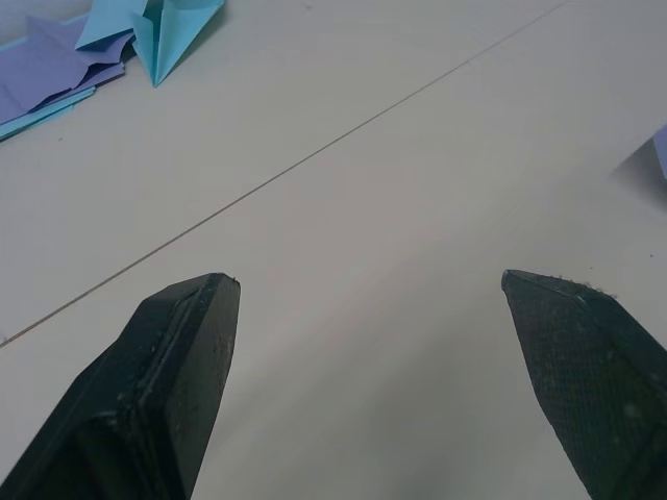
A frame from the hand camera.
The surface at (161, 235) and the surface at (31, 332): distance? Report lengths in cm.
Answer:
8.4 cm
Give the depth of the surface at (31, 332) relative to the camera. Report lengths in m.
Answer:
0.218 m
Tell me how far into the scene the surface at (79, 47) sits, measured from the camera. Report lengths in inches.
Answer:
14.2 in
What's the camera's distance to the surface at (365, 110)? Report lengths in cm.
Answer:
30.0 cm
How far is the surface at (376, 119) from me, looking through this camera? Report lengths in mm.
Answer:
297 mm
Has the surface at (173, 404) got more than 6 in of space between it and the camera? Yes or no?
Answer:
No
